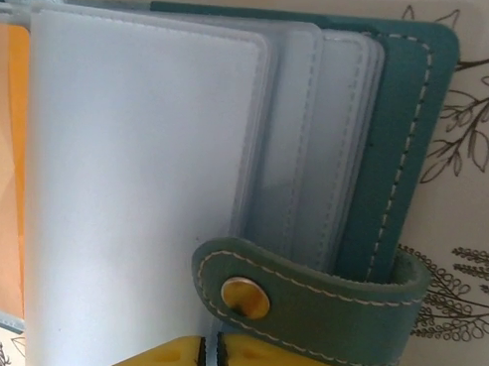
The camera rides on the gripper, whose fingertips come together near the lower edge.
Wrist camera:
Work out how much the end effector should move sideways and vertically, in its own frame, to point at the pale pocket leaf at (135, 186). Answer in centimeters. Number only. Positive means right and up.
(-1.6, 4.0)
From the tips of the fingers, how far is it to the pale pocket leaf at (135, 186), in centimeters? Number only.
4.4
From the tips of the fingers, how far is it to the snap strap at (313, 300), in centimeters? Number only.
3.5
